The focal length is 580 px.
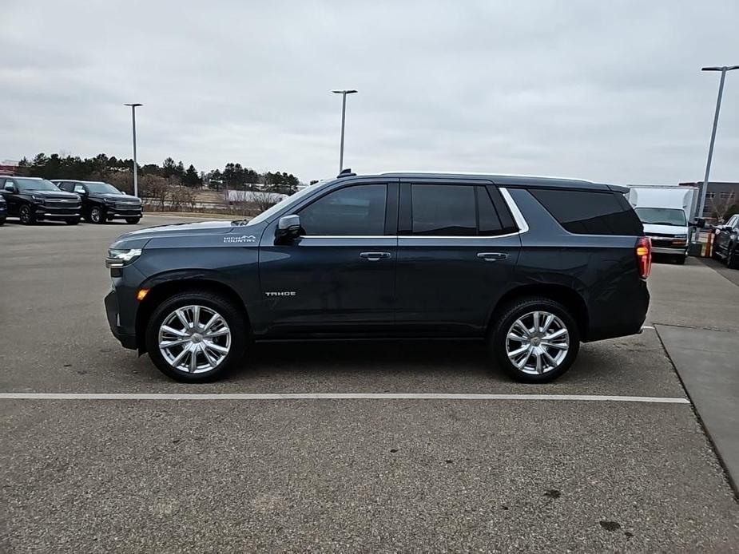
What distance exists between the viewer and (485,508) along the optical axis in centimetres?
304

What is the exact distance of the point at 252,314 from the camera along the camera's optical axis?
486cm

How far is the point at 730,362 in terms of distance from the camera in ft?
19.3

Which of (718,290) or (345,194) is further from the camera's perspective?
(718,290)

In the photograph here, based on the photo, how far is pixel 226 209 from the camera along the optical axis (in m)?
43.0

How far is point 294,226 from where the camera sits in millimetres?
4711

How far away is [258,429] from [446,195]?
252 centimetres

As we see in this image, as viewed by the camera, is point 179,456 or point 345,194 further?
point 345,194

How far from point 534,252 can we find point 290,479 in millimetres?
2861

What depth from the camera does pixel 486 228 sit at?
5.03 metres

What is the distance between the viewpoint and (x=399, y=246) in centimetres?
489

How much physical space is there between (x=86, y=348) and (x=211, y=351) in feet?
6.17

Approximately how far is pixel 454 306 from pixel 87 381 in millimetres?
3182

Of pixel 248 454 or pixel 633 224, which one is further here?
pixel 633 224

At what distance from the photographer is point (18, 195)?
2277 cm

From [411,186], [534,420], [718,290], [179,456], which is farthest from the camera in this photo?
[718,290]

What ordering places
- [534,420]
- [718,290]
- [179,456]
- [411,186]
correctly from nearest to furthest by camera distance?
[179,456] → [534,420] → [411,186] → [718,290]

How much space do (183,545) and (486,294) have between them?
10.4 ft

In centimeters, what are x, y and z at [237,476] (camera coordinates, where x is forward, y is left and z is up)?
(333, 76, -114)

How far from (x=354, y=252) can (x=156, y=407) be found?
76.6 inches

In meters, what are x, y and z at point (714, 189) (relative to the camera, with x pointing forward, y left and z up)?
(76.62, -45.58, 11.55)

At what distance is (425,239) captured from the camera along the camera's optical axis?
4.94 meters

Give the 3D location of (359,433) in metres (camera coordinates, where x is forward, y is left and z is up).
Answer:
(3.93, 0.07, -1.06)
